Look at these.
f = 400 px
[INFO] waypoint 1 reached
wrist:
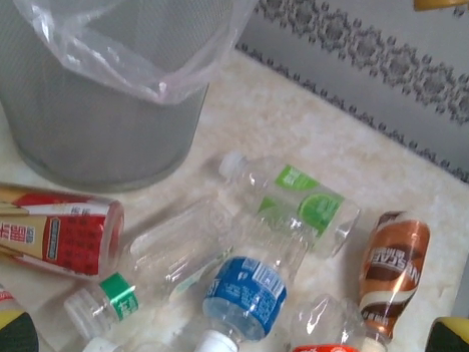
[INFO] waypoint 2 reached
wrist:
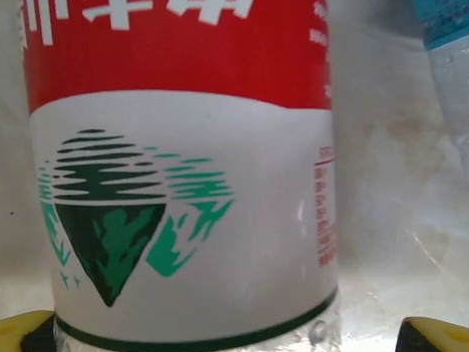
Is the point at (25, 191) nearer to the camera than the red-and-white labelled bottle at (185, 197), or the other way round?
The red-and-white labelled bottle at (185, 197).
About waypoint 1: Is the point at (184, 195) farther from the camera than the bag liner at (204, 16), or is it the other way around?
The point at (184, 195).
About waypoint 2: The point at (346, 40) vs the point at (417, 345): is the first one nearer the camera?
No.
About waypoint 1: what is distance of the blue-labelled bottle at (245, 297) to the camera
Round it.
32cm.
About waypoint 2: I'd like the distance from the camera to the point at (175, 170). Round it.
6cm.
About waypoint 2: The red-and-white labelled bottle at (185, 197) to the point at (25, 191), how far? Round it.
8cm.
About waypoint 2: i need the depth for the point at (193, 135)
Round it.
6cm.
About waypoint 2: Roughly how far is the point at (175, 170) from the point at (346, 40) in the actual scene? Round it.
8cm.
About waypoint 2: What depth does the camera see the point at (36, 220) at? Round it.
12cm.
